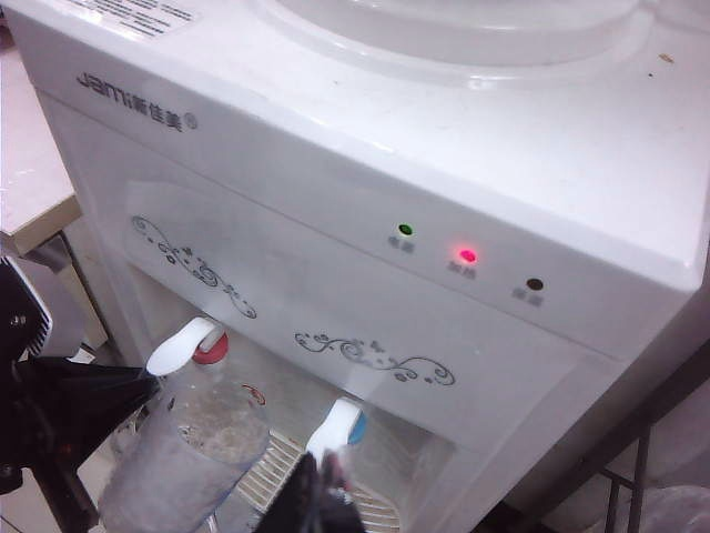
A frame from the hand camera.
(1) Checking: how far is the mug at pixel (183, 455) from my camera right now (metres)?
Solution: 0.284
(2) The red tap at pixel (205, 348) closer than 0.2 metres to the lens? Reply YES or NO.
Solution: NO
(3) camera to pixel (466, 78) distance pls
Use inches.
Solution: 7.8
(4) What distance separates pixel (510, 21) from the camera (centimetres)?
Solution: 19.7
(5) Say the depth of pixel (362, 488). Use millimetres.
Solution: 397
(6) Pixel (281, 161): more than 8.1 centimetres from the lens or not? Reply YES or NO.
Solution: YES
